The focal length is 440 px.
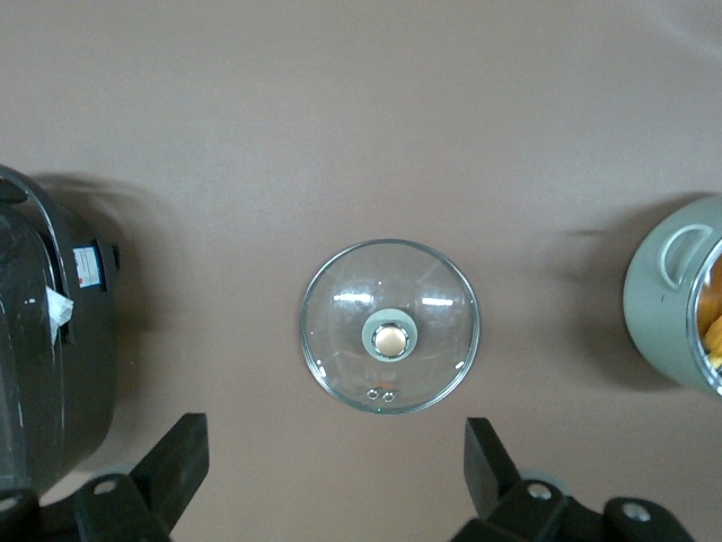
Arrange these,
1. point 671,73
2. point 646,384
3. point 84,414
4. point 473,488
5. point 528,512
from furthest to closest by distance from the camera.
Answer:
point 646,384
point 671,73
point 84,414
point 473,488
point 528,512

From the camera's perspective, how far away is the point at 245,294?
0.591 meters

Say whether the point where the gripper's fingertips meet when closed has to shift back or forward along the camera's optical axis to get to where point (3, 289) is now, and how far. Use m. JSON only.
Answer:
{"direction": "forward", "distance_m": 0.260}

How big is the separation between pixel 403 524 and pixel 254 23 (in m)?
0.710

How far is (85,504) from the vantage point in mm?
98

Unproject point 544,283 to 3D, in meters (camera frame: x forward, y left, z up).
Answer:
(0.581, -0.239, -0.011)

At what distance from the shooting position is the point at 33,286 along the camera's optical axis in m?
0.434

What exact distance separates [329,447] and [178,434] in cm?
52.0

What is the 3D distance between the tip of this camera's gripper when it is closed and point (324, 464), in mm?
501

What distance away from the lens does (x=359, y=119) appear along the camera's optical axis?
1.838 feet

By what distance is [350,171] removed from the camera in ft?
1.865

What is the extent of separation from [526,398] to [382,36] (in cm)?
51.3

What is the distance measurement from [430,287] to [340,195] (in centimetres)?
17.0

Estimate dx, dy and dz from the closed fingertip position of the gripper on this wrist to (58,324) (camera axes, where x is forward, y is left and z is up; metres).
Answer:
(0.277, 0.302, 0.013)

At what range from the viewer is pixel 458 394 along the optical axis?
1.975 feet

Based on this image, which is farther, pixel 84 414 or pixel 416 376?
pixel 416 376

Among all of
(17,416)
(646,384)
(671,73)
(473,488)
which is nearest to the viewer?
(473,488)

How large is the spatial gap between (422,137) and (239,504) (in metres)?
0.573

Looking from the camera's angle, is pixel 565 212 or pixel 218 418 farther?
pixel 218 418

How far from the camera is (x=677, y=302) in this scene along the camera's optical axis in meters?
0.461

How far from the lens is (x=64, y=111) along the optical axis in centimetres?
56.7

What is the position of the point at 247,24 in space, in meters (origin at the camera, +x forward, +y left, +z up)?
(0.549, 0.148, 0.319)

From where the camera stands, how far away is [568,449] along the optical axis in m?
0.608

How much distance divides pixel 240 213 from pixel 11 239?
24.3 centimetres

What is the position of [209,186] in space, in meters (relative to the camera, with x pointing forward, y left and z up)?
(0.575, 0.205, 0.117)

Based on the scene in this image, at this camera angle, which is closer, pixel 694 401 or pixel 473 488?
pixel 473 488

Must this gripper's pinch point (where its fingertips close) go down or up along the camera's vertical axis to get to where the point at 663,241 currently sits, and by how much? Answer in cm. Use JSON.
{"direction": "up", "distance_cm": 9.9}
